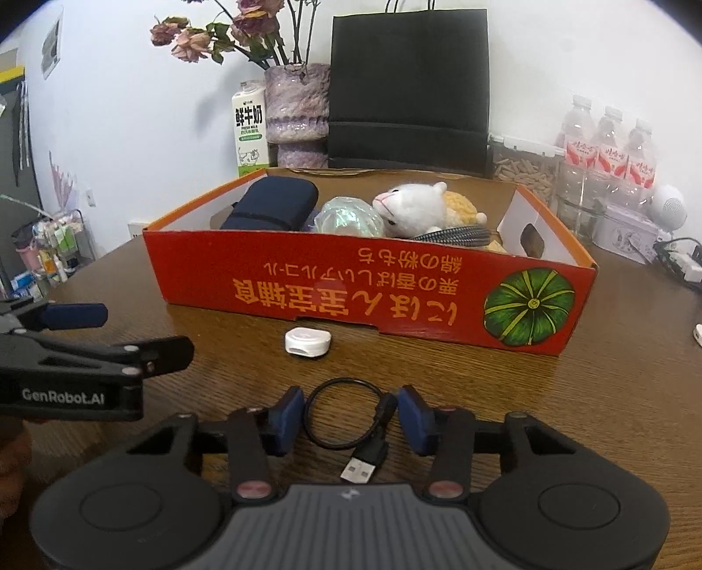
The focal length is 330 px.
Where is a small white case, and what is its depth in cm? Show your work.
Pixel: (307, 341)
Opposite edges: (284, 339), (329, 346)
Apparent size = sqrt((329 - 284)**2 + (346 - 339)**2) = 46 px
True size ~ 2.8 cm
Depth = focal length * true size / apparent size = 330 * 2.8 / 46 = 20.1 cm
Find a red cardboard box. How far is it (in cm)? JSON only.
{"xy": [373, 294], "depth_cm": 20.0}
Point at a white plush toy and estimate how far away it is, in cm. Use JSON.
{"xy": [415, 206], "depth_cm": 25.1}
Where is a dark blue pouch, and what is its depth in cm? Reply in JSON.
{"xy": [272, 206], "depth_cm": 27.2}
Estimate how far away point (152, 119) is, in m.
0.733
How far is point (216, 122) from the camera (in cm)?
66.7
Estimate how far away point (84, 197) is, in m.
1.135
